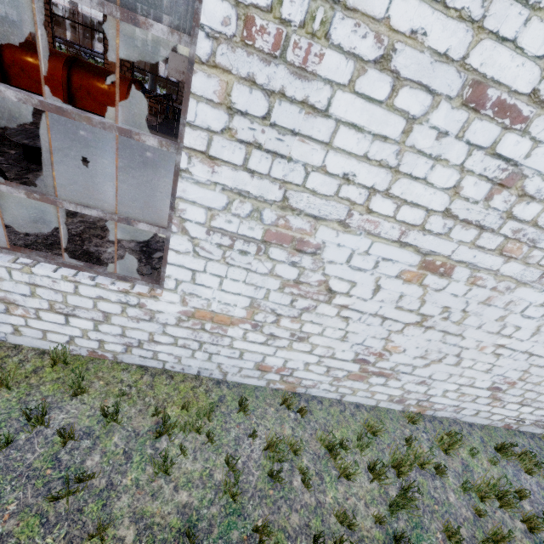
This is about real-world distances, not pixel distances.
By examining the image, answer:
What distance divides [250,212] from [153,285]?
1946 mm

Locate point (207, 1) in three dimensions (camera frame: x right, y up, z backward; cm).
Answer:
(-53, 223, -224)

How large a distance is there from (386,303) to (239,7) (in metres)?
3.91

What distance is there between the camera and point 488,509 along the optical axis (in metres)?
4.67

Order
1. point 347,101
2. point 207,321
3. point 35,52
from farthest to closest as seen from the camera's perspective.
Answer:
1. point 35,52
2. point 207,321
3. point 347,101

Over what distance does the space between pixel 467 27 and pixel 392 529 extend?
21.0 feet

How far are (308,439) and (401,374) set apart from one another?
2.17 meters

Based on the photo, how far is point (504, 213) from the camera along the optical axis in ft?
11.1

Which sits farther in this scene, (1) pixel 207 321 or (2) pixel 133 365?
(2) pixel 133 365

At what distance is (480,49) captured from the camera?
246cm

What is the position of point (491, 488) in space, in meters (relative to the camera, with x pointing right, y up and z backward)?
(4.20, -4.14, -5.20)

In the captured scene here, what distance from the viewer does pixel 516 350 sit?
496 cm

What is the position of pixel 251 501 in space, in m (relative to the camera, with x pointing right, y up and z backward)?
(-0.30, -3.30, -3.92)

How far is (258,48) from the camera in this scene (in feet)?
7.93

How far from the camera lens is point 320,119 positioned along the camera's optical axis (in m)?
2.75

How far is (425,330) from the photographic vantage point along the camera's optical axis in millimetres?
4590

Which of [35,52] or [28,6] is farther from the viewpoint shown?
[28,6]

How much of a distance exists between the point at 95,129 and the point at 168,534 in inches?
608

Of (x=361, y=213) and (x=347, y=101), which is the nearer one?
(x=347, y=101)

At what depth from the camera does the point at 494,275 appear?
3951mm

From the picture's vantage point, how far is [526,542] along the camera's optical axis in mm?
4703

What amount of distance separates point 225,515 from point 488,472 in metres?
5.02

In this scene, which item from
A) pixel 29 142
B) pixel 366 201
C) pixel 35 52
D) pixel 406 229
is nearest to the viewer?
pixel 366 201
